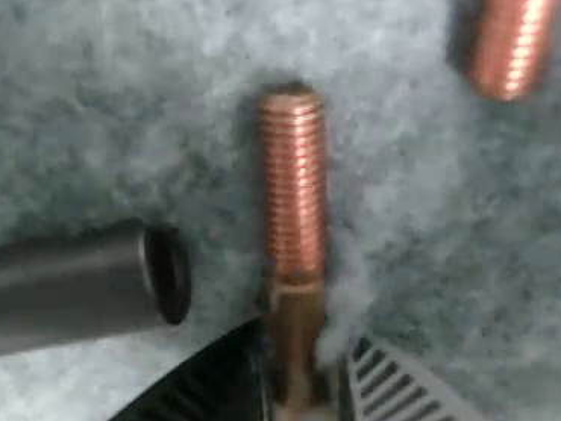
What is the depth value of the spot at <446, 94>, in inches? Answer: 3.8 inches.
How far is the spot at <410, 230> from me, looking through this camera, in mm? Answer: 108 millimetres.
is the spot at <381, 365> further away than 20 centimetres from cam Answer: Nope.
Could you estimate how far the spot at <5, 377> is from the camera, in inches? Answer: 5.3 inches.
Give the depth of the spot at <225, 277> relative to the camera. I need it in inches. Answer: 4.6 inches.
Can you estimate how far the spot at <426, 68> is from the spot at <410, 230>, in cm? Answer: 2.6 centimetres.
